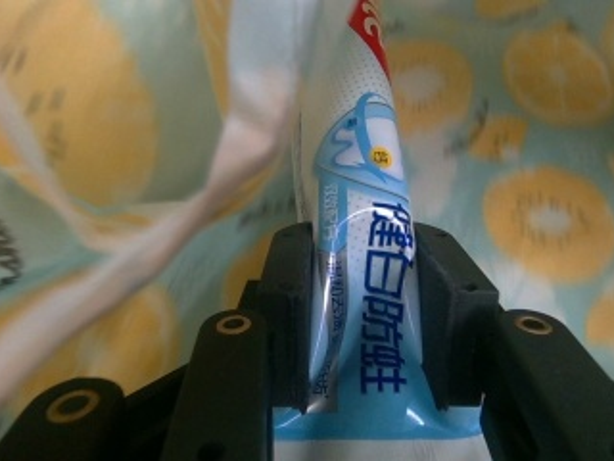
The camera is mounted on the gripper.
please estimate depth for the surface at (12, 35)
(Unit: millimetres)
Around 170 millimetres.

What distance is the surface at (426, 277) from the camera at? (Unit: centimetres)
It's 8.2 centimetres away.

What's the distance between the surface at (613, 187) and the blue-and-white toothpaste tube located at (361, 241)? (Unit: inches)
Close to 4.8 inches.

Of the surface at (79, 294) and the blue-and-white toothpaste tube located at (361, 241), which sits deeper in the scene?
The more distant is the surface at (79, 294).

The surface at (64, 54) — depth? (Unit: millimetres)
The surface at (64, 54) sits about 167 millimetres away.

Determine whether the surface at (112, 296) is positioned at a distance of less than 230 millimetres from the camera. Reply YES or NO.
YES.

